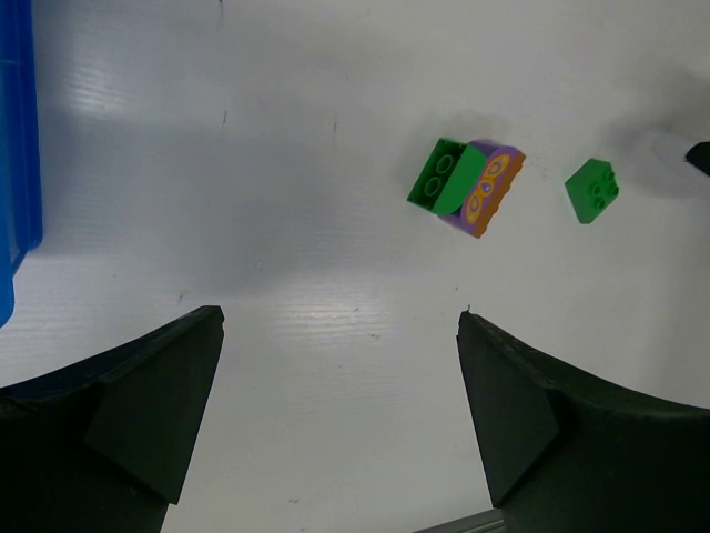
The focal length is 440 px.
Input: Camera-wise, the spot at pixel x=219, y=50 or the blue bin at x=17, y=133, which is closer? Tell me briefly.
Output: The blue bin at x=17, y=133, I think.
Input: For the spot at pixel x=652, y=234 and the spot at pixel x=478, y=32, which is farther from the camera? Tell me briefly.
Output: It would be the spot at pixel x=652, y=234.
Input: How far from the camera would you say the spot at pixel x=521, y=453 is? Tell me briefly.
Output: It's roughly 92 millimeters from the lens.
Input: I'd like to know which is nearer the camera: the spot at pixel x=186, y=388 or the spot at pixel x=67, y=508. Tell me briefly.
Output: That's the spot at pixel x=67, y=508.
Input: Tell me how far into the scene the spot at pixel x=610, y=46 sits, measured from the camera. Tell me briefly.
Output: That's 323 millimeters.
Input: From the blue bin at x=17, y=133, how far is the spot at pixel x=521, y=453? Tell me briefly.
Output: roughly 221 millimeters
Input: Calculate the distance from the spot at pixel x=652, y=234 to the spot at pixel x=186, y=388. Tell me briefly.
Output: About 472 millimeters apart.
